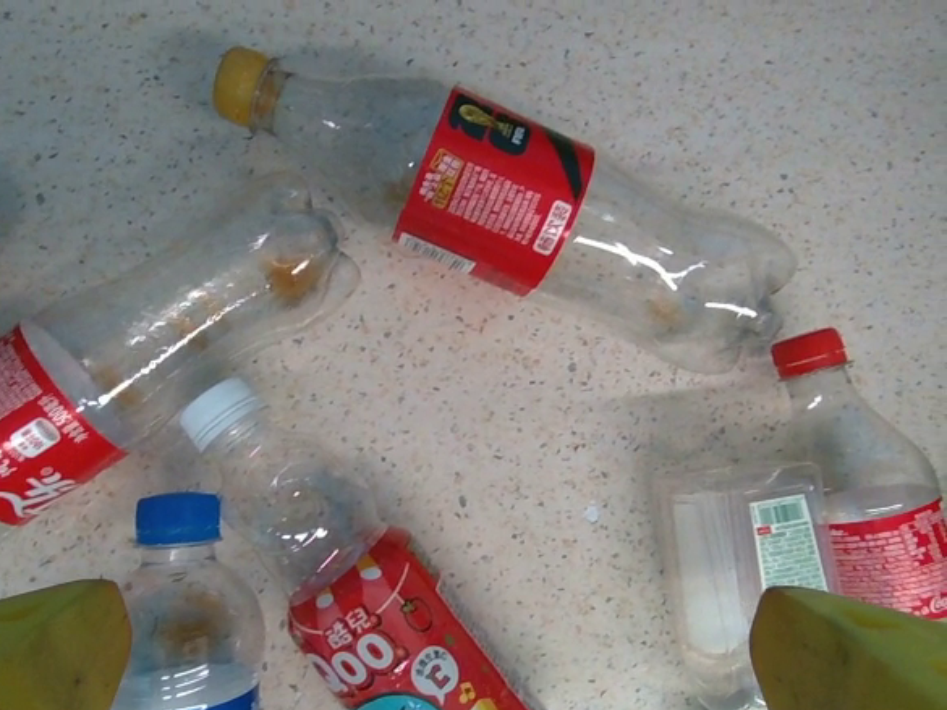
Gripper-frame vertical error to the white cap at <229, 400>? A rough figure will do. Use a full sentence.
In the gripper's own frame, the vertical correction needed to align with the white cap at <229, 400> is 0.04 metres down.
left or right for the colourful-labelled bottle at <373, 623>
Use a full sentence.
In this image, the colourful-labelled bottle at <373, 623> sits on the gripper's left.
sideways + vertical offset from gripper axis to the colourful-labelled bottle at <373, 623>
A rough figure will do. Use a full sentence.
The in-plane displacement from the gripper axis to the colourful-labelled bottle at <373, 623> amounts to 0.02 metres left and 0.10 metres down.
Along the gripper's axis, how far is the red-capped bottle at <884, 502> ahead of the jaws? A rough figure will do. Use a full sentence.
Along the tool axis, the red-capped bottle at <884, 502> sits beyond the tool tip by 0.15 metres.
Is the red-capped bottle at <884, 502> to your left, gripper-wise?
no
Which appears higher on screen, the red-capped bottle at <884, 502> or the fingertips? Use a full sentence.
In the image, the red-capped bottle at <884, 502> appears higher than the fingertips.
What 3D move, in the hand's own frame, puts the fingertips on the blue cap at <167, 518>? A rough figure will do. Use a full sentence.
Using the gripper's own axes, the move from the fingertips to the blue cap at <167, 518> is 0.10 metres left, 0.07 metres down and 0.11 metres forward.
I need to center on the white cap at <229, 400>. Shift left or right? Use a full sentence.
Aligning the TCP with the white cap at <229, 400> requires a shift to the left.
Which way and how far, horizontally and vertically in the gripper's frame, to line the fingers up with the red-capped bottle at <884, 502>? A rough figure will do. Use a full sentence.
The in-plane displacement from the gripper axis to the red-capped bottle at <884, 502> amounts to 0.19 metres right and 0.09 metres down.
